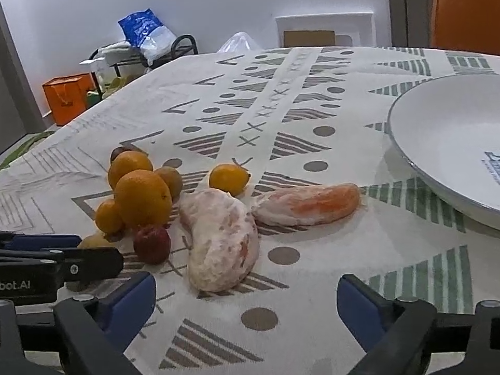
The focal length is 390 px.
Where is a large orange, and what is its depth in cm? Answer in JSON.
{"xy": [143, 196], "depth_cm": 24.6}
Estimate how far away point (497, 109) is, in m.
0.277
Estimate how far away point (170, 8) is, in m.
1.867
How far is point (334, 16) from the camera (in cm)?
156.2
